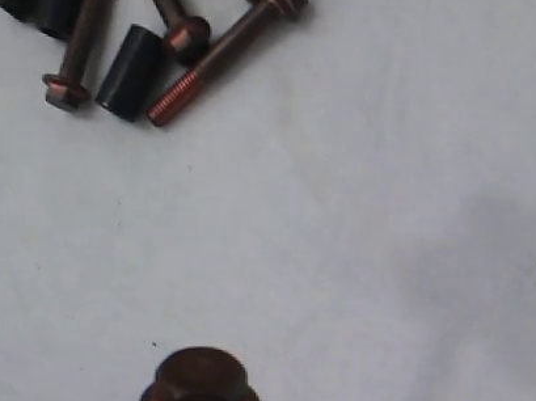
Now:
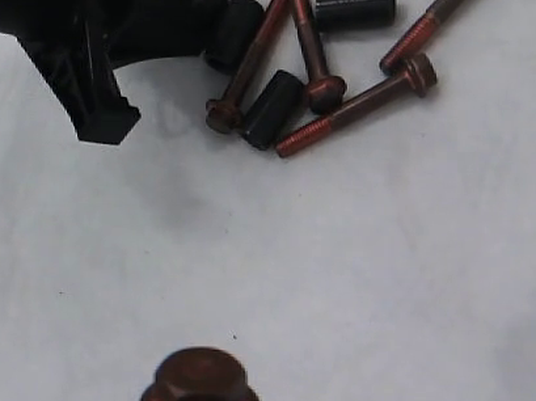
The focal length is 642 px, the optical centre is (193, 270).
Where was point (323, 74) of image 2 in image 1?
[180, 17]
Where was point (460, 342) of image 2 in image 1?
[392, 295]
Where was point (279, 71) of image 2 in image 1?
[132, 26]
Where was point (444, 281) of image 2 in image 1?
[362, 229]
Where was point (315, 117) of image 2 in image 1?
[183, 71]
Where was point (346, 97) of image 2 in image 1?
[212, 40]
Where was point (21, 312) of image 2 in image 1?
out of view
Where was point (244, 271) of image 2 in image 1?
[143, 264]
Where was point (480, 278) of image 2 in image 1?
[399, 218]
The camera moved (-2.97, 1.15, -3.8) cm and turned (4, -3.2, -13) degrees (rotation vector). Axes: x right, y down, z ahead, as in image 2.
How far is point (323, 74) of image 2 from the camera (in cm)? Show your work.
In image 1: (180, 17)
Lens distortion: small
Corrected for the turn = (180, 17) rotated by (-4, 3.2, 13) degrees = (267, 74)
Disparity in x = 267 - 323 = -56 px
Pixels from centre = 267 - 193 = 74 px
Depth = (focal length × move right - pixels from centre × move ahead) / disparity = (642 × (-2.97) - 74 × (-3.8)) / (-56) = (-1906.74 - (-281.2)) / (-56) = -1625.54 / (-56) = 29.0 cm
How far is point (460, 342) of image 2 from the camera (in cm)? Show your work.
In image 1: (392, 295)
Lens distortion: small
Corrected for the turn = (392, 295) rotated by (-4, 3.2, 13) degrees = (417, 390)
Disparity in y = 390 - 342 = 48 px
Pixels from centre = 390 - 270 = 120 px
Depth = (focal length × move down - pixels from centre × move ahead) / disparity = (642 × 1.15 - 120 × (-3.8)) / 48 = (738.3 - (-456)) / 48 = 1194.3 / 48 = 24.9 cm
